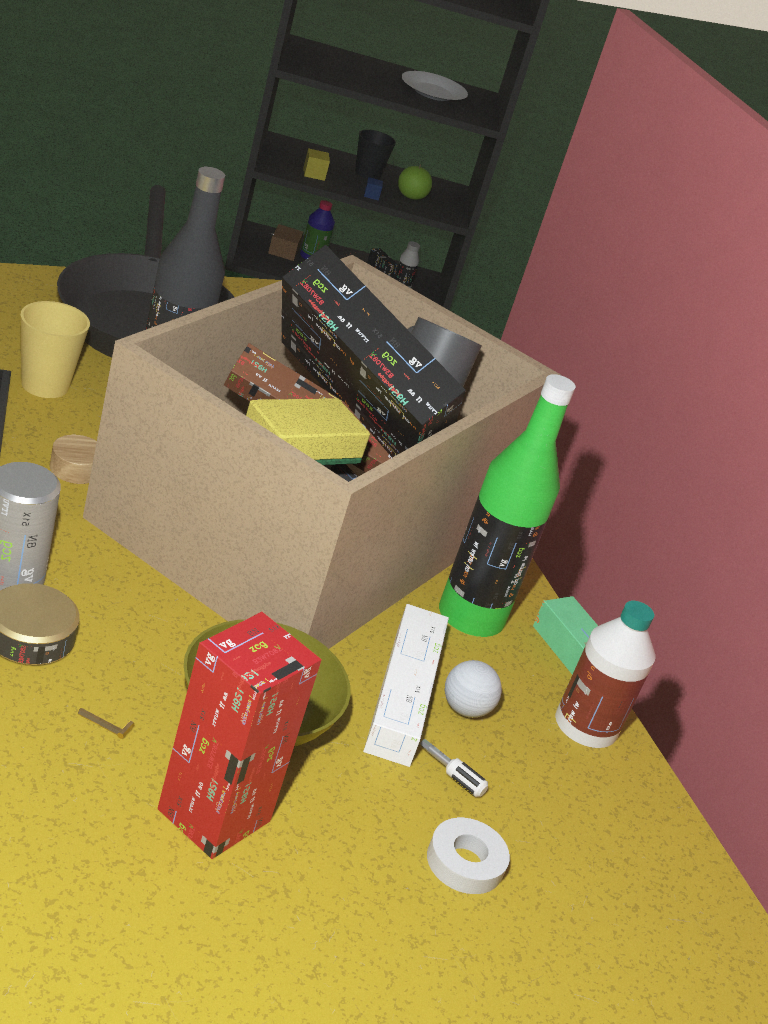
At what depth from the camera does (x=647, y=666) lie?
4.788 ft

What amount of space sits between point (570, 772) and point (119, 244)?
2425mm

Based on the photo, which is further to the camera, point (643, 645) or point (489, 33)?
point (489, 33)

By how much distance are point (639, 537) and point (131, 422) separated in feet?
2.73

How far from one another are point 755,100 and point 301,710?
5340mm

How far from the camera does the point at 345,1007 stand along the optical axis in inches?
46.42

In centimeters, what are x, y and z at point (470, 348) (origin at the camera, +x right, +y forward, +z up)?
(9.3, 160.8, 17.6)

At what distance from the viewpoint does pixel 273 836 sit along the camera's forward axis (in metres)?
1.30

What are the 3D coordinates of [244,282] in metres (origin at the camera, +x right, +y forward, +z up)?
(-0.198, 2.125, 0.326)

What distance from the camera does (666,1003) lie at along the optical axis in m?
1.27

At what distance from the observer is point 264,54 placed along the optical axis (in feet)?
16.14

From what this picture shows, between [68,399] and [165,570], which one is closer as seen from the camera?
[165,570]

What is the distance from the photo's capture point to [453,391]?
4.801 feet

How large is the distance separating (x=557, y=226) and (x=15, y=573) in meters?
1.12

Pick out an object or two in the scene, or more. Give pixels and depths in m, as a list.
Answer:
- can (36, 624): 1.389 m
- screwdriver (459, 771): 1.405 m

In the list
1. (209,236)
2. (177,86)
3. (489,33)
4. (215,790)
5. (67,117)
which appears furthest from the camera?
(489,33)

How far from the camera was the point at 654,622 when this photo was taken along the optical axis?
6.648 ft

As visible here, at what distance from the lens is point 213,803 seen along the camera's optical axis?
1238 mm
